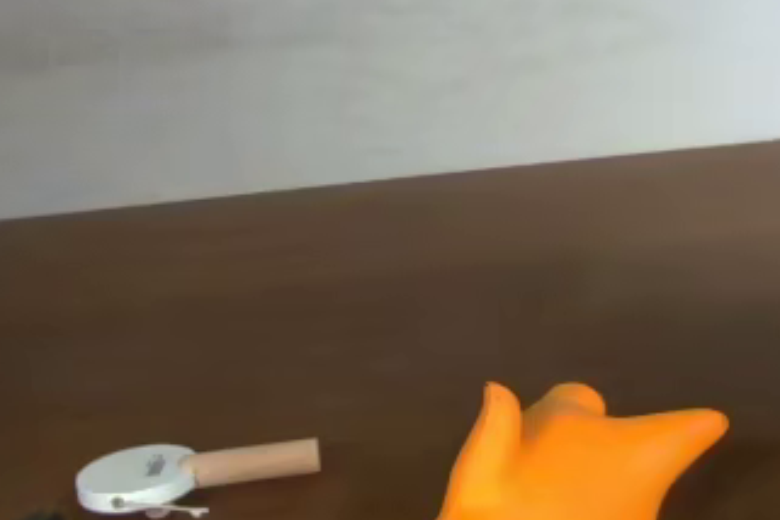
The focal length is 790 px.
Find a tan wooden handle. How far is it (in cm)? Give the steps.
Location: (280, 460)
Edge pixels: (194, 471), (319, 455)
Apparent span = √((319 − 194)² + (471 − 455)²) = 126 px
Real span ≈ 5.3 cm
Depth = focal length × real span / apparent span = 790 × 5.3 / 126 = 33.2 cm
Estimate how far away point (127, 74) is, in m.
0.574
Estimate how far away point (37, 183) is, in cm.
61.1
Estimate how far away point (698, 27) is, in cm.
57.5
